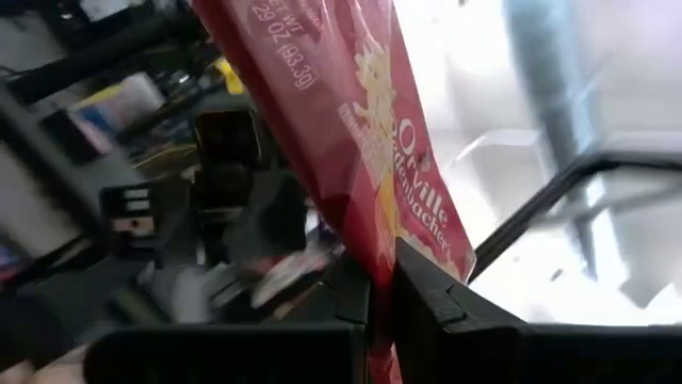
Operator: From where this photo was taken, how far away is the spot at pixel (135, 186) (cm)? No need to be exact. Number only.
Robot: 24
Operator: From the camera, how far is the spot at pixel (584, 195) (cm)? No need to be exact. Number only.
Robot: 72
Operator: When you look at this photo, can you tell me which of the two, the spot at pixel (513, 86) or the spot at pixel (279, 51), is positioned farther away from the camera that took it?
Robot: spot at pixel (513, 86)
